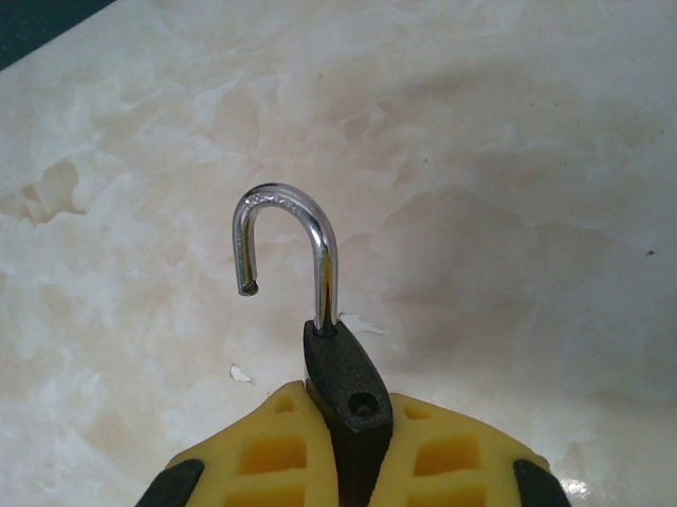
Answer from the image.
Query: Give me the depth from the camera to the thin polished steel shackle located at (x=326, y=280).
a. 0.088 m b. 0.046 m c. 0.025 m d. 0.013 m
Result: a. 0.088 m
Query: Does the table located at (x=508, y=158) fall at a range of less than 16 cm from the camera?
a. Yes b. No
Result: a. Yes
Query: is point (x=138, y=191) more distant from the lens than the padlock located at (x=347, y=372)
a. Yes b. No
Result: a. Yes
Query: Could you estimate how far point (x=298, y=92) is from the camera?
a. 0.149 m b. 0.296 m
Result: a. 0.149 m
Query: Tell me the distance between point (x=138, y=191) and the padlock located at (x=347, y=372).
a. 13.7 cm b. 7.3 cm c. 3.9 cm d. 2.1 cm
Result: a. 13.7 cm
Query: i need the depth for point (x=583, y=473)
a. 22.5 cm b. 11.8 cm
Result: b. 11.8 cm
